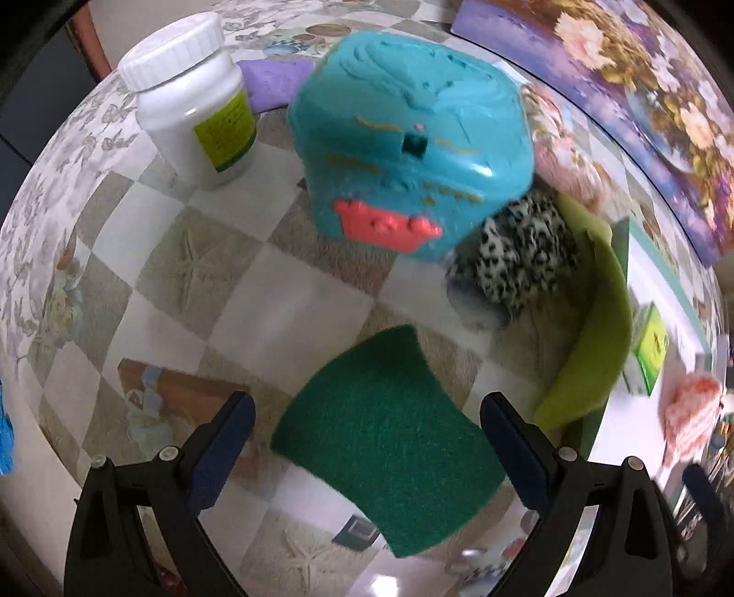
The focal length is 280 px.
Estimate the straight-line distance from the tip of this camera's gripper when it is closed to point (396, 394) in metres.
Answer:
0.01

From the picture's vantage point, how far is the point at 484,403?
0.10m

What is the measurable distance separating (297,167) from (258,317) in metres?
0.09

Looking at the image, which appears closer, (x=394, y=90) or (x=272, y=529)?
(x=394, y=90)

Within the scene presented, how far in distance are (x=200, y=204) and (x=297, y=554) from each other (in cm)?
21.5

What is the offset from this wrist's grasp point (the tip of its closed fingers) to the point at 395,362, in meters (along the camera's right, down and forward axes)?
(0.015, -0.012, 0.005)

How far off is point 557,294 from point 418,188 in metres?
0.14

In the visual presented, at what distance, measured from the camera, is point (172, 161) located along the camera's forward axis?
0.11 meters

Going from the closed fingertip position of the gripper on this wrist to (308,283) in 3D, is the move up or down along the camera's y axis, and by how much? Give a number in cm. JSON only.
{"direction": "up", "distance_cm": 5.1}

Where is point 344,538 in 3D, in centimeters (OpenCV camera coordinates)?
(-1.2, 12.2, 11.8)

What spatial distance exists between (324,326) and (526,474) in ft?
0.36

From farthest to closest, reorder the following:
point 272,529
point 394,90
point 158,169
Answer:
point 158,169, point 272,529, point 394,90

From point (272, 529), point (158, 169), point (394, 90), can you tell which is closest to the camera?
point (394, 90)

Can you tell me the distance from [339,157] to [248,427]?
104 millimetres

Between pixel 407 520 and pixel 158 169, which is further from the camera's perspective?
pixel 158 169

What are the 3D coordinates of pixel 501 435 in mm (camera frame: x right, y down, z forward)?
(50, 44, 89)

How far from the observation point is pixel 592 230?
0.10 meters

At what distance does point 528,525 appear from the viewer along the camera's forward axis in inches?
4.97

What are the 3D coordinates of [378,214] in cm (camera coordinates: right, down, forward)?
(0.5, -3.7, 10.0)

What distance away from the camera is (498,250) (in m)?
0.12

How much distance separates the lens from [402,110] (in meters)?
0.06

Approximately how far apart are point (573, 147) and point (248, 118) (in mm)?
206

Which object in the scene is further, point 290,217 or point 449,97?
point 290,217

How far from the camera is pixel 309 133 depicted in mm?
66

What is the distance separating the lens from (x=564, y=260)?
124mm

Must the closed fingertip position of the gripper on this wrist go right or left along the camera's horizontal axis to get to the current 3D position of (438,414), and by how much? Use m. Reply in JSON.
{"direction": "right", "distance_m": 0.037}

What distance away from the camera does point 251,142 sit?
0.13 metres
